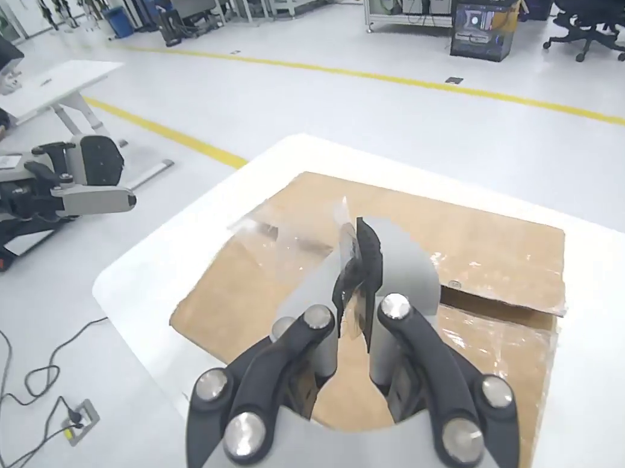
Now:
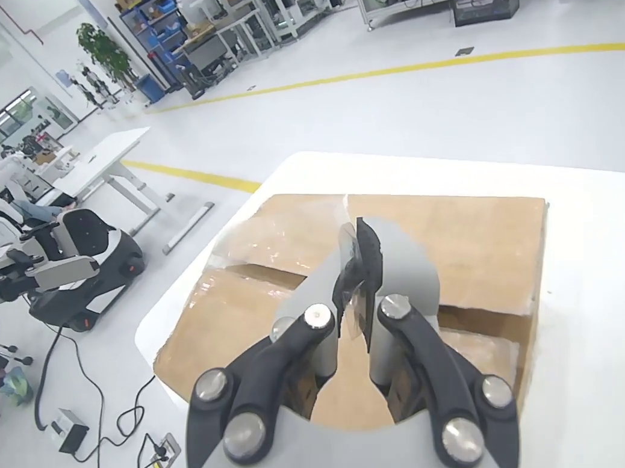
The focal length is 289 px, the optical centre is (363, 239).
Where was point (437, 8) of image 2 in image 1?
[436, 31]
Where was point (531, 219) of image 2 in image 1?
[551, 242]
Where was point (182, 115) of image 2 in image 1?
[151, 60]
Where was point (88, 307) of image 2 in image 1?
[7, 246]
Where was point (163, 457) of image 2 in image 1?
[77, 424]
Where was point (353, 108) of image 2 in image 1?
[341, 103]
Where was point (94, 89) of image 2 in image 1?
[54, 7]
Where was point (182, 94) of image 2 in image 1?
[154, 38]
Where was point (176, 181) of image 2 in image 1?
[131, 128]
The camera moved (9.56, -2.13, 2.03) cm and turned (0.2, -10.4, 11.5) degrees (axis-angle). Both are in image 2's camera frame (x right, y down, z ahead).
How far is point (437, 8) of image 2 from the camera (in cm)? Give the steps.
Match in image 1: (436, 31)
Lens distortion: too large to triangulate
Depth ≈ 298.4 cm
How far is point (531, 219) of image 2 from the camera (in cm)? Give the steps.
Match in image 1: (551, 242)
Lens distortion: small
Corrected for the turn = (551, 242) rotated by (-0.2, 10.4, -11.5) degrees = (633, 194)
Shift in x = 633 − 531 = 102 px
Pixels from centre = 633 − 363 = 270 px
Depth = (focal length × move right − pixels from centre × move ahead) / shift = (289 × 9.56 − 270 × 2.03) / 102 = (2762.84 − 548.1) / 102 = 2214.74 / 102 = 21.7 cm
